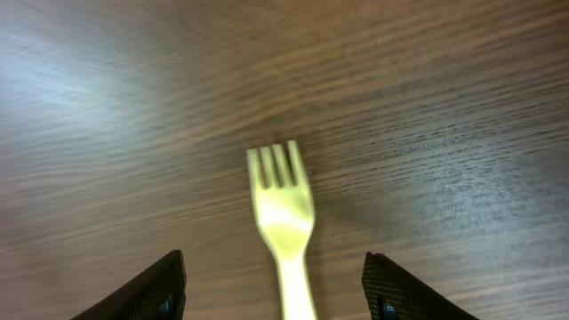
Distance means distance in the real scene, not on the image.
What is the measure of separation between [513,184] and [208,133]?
141mm

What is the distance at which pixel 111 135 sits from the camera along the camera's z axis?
0.13 m

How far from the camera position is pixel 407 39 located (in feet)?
0.36

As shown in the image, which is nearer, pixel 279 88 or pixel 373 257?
pixel 373 257

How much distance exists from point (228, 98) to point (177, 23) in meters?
0.03

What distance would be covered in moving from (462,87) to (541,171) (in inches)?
2.21

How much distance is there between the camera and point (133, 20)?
113mm

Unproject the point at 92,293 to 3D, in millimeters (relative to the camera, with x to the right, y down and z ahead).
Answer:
(-110, 79, 167)

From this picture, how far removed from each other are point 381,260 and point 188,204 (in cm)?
9.5

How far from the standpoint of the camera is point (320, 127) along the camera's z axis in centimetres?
12.5

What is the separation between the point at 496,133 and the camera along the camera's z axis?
12.3 cm

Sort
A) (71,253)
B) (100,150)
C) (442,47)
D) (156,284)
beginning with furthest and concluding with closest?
(71,253)
(100,150)
(442,47)
(156,284)

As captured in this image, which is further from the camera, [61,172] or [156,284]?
[61,172]

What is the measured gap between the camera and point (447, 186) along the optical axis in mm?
133

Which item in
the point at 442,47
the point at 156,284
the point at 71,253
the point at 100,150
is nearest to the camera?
the point at 156,284

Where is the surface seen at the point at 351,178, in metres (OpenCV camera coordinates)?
(0.032, 0.009, 0.133)

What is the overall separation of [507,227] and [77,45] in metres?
0.21

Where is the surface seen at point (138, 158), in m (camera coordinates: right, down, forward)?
(-0.067, 0.000, 0.134)

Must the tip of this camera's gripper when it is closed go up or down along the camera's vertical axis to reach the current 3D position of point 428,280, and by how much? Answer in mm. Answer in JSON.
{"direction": "down", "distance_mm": 30}

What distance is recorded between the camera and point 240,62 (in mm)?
117

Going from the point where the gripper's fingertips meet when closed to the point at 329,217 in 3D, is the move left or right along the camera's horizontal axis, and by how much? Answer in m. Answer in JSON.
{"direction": "right", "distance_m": 0.023}

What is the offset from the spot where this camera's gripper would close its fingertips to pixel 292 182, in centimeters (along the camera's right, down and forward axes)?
(0.5, -2.4, 3.9)

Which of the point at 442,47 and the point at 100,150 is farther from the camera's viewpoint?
the point at 100,150

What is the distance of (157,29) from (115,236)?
0.11 meters

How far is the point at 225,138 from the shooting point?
129mm

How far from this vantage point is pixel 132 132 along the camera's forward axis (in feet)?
0.43

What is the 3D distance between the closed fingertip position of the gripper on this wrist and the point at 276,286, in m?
0.07
